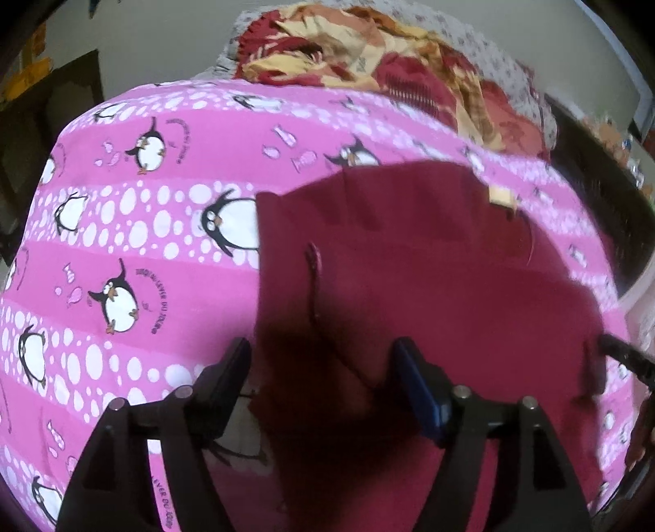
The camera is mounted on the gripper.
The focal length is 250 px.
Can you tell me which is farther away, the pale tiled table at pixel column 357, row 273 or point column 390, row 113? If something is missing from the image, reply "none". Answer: none
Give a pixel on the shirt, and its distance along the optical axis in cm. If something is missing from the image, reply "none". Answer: column 430, row 287, 14.9 cm
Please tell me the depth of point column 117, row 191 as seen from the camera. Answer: 16.3 cm.
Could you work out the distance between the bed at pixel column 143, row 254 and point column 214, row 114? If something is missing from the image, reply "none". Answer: 13.3 cm.
